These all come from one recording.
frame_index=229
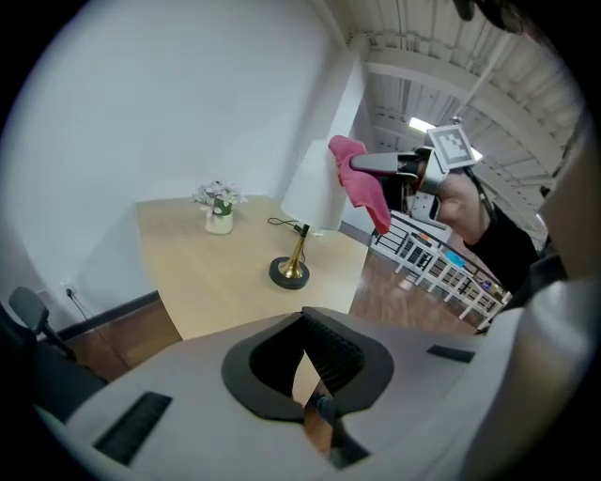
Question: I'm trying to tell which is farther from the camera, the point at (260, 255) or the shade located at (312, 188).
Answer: the point at (260, 255)

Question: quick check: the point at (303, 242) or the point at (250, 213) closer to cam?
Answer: the point at (303, 242)

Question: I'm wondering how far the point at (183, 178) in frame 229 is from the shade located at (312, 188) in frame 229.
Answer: 0.806 meters

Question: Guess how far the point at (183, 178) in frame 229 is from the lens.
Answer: 0.627 meters

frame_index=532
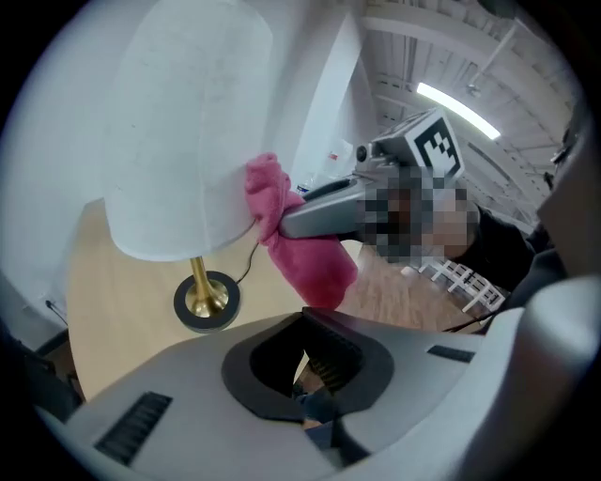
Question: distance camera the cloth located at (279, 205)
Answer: 0.129 meters

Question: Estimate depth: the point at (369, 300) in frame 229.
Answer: 1.687 meters

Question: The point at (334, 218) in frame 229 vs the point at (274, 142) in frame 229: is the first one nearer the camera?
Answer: yes

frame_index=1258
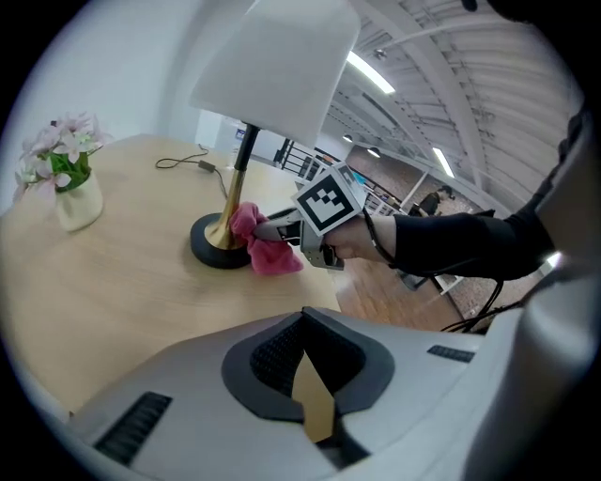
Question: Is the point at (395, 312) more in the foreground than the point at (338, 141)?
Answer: yes

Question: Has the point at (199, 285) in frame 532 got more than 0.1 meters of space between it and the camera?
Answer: yes

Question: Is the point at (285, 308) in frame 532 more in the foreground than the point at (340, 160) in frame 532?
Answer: yes

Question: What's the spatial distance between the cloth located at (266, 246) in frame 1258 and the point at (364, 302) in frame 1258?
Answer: 1.636 meters

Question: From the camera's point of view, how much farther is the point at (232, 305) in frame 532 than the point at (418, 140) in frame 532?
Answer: 0.155 meters

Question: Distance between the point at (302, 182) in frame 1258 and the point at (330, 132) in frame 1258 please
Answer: 2.830 meters

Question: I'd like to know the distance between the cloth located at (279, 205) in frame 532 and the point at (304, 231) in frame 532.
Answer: 0.035 meters

